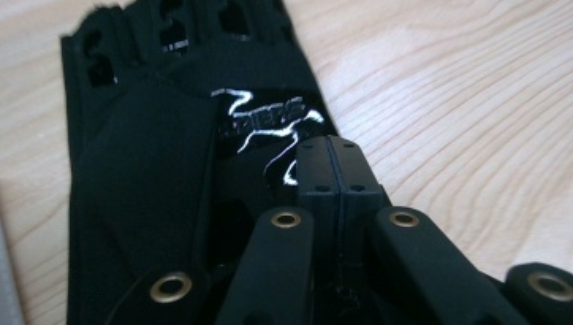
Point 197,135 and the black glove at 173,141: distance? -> That's roughly 0.8 cm.
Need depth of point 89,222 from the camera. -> Around 11.6 cm.
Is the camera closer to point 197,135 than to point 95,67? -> yes
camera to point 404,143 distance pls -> Somewhere near 13.5 cm.
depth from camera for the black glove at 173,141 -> The camera is 11.3 cm from the black glove at 173,141.
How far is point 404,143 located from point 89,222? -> Close to 11.7 cm.
